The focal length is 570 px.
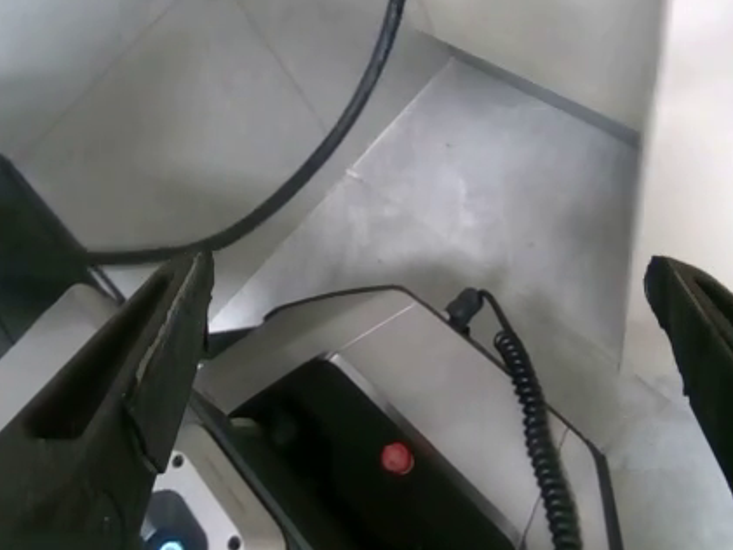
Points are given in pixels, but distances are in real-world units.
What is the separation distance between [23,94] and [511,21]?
519 mm

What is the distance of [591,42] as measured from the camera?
0.559 metres

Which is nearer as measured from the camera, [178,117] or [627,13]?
[627,13]

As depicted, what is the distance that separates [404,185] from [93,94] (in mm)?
430

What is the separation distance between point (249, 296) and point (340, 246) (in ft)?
0.603

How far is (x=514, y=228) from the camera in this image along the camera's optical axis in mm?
761

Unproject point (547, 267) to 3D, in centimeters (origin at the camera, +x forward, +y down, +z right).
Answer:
(72.3, -1.0, 23.4)

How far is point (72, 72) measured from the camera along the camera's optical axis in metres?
0.603

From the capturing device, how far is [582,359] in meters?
0.662

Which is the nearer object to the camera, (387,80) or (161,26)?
(161,26)

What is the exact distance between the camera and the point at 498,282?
2.449ft

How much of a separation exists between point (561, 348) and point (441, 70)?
469 millimetres

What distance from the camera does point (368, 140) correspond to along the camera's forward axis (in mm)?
903

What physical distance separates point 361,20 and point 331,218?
29.8 centimetres

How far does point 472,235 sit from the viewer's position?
787mm

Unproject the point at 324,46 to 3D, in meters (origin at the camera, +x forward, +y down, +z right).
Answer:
(0.753, -0.300, -0.053)

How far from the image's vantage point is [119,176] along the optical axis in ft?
2.328

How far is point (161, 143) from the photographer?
0.713m

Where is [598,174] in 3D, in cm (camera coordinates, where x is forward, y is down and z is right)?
(72.9, -13.0, 30.3)

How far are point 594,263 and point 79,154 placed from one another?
624 mm
